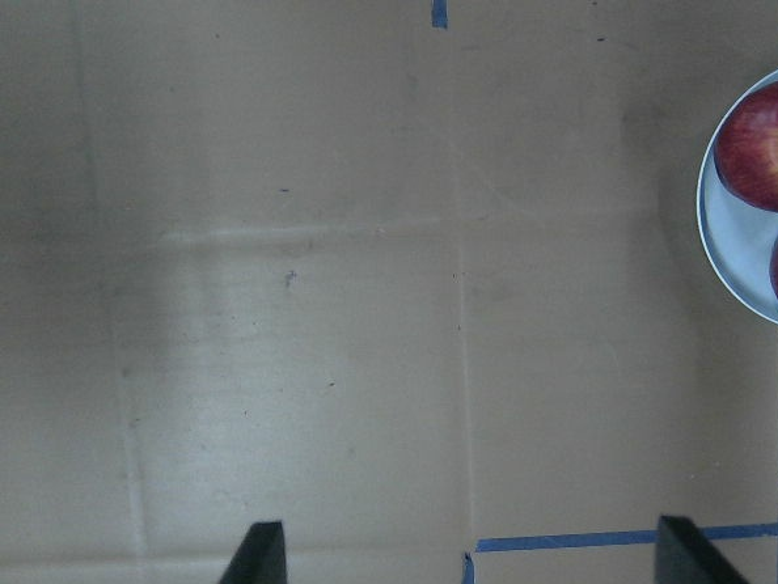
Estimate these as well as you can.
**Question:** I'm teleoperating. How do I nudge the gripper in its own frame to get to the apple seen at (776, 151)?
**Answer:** Move the gripper 19.2 centimeters to the right, 13.0 centimeters up and 20.6 centimeters forward.

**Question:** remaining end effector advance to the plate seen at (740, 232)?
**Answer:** 26.8 centimeters from the fingertips.

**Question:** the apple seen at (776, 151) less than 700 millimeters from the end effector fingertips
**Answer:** yep

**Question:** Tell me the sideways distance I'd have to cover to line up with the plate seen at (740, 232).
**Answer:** Around 20.5 centimeters to the right.

